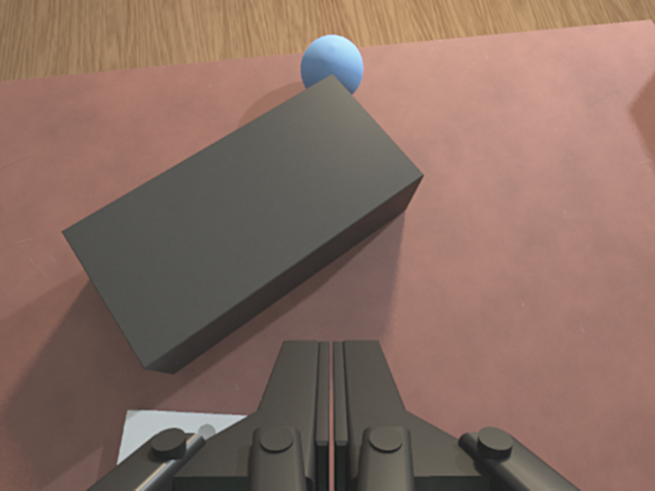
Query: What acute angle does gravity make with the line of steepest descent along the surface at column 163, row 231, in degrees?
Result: Approximately 90°.
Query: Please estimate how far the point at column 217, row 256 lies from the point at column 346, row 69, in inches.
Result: Approximately 7.7in.
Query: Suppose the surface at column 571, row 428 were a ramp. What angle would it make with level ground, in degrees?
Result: Approximately 0°.
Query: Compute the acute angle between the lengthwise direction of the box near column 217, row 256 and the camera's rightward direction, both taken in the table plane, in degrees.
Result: Approximately 37°.
